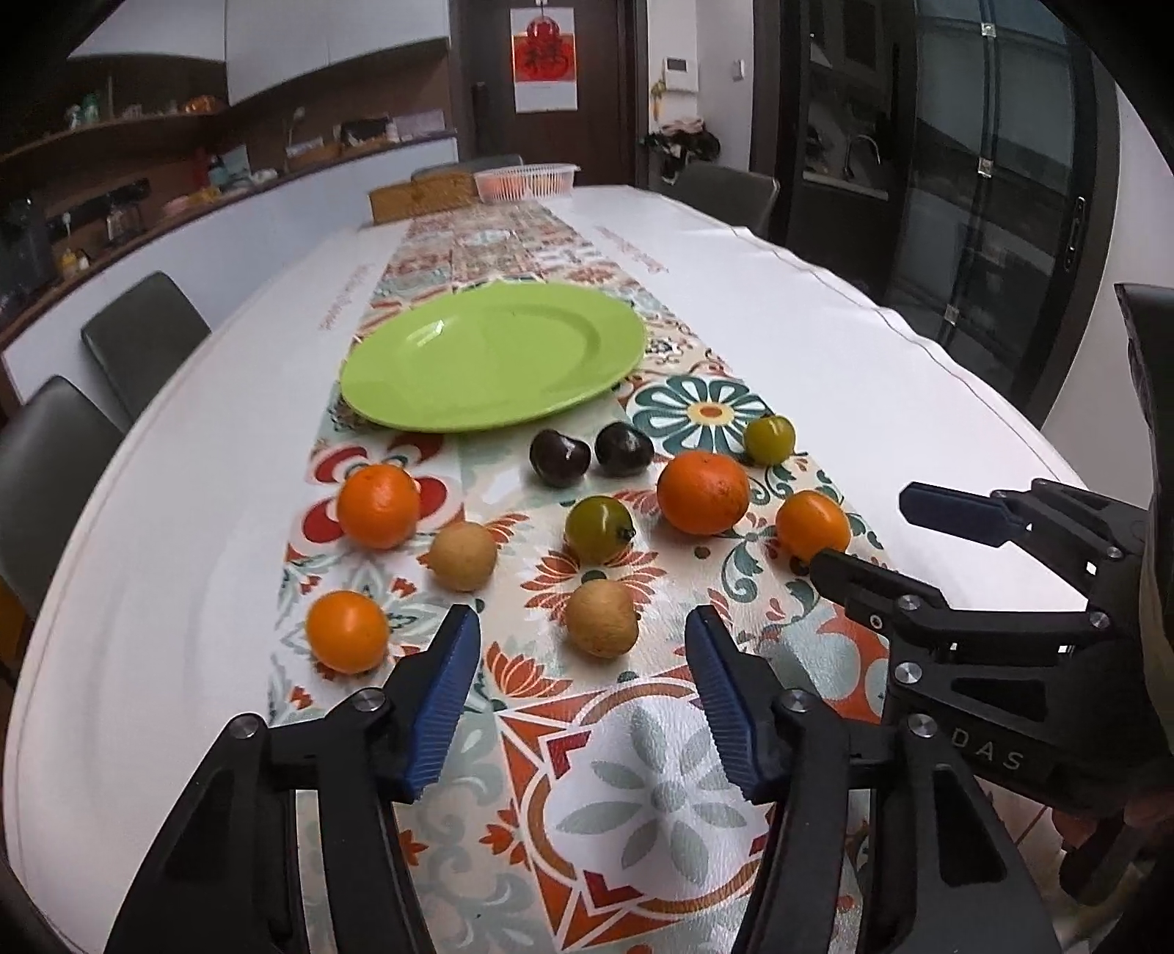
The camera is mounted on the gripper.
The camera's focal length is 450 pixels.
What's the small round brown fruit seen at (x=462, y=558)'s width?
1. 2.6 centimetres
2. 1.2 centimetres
1. 2.6 centimetres
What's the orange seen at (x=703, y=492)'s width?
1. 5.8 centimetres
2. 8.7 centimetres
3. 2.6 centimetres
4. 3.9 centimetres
4. 3.9 centimetres
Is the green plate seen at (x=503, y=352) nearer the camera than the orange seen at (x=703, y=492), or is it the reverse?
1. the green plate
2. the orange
2. the orange
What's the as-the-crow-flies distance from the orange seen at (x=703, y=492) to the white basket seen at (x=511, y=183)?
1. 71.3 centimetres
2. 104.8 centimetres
2. 104.8 centimetres
